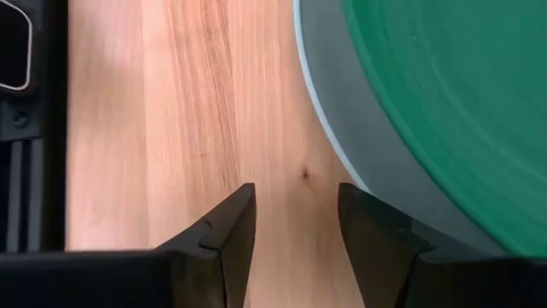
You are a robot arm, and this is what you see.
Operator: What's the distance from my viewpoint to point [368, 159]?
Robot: 4.4 inches
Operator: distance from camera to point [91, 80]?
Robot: 5.6 inches
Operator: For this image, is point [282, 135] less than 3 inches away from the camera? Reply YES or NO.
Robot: NO
